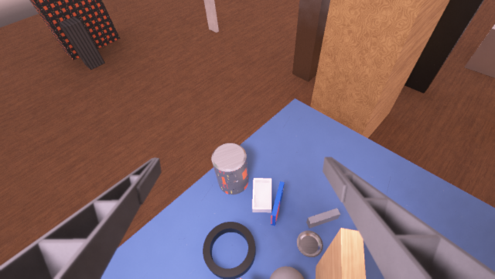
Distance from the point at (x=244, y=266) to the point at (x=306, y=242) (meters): 0.136
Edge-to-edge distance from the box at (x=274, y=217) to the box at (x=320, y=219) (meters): 0.062
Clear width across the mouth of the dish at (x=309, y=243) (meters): 0.046
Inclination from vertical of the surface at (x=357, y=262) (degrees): 90
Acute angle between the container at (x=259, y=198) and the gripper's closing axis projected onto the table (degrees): 86
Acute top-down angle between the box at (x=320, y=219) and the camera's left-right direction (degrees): 17
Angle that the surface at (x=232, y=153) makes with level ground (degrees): 0
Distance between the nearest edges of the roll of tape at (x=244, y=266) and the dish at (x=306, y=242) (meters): 0.084
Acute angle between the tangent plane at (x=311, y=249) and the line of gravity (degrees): 89
